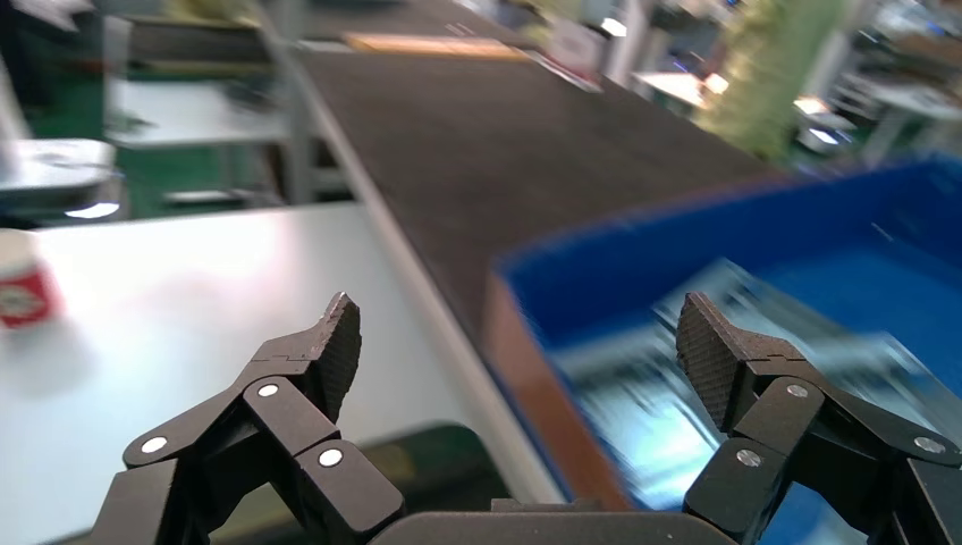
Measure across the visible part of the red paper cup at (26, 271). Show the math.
Actual span ≈ 11.7 cm
Edge pixels: (26, 233), (26, 326)
Span in pixels = 326 - 233 = 93 px
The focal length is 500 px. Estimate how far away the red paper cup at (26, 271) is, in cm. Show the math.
Depth = focal length · actual span / span in pixels = 500 · 11.7 / 93 = 62.9 cm
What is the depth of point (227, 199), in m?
2.439
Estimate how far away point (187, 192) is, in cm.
246.9
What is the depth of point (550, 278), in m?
0.354
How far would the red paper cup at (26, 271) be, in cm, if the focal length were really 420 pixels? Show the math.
Depth = focal length · actual span / span in pixels = 420 · 11.7 / 93 = 52.8 cm
